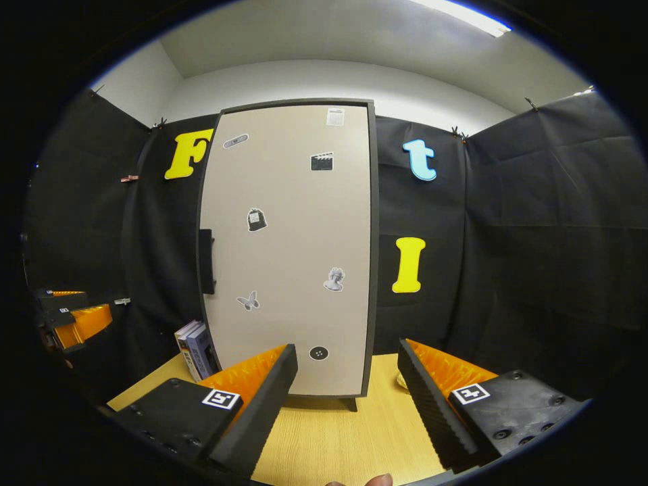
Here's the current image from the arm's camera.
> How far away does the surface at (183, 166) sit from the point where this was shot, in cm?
Around 84 centimeters.
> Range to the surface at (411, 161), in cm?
Roughly 95 centimeters from the viewpoint.
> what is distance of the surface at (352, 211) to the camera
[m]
Close to 0.38 meters.
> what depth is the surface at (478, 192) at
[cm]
89 centimeters from the camera.
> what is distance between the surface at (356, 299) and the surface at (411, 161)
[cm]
That's roughly 90 centimeters.
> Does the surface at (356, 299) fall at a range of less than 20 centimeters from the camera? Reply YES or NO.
NO.
